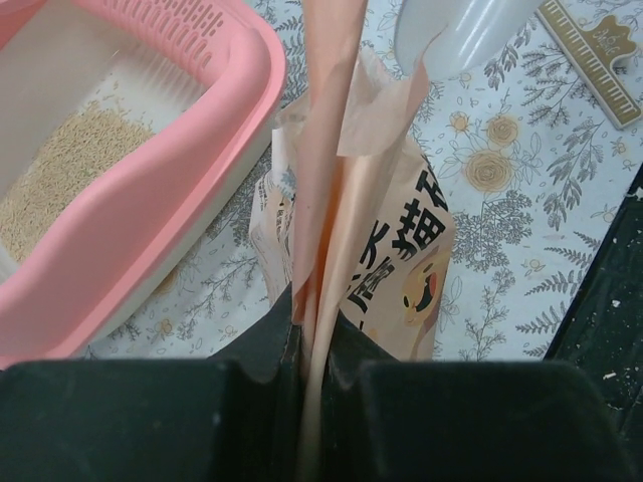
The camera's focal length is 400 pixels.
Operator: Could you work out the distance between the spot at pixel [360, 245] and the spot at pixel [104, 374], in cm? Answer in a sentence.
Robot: distance from the spot at pixel [360, 245] to the spot at pixel [104, 374] is roughly 7.0 cm
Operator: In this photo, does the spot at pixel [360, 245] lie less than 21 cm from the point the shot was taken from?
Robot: yes
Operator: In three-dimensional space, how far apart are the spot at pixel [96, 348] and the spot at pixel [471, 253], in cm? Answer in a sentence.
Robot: The actual distance between the spot at pixel [96, 348] and the spot at pixel [471, 253] is close to 36.6 cm.
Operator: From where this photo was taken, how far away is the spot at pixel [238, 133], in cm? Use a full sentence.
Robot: The distance from the camera to the spot at pixel [238, 133] comes out to 31.1 cm.
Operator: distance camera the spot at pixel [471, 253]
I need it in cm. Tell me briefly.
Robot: The depth of the spot at pixel [471, 253] is 34.2 cm.
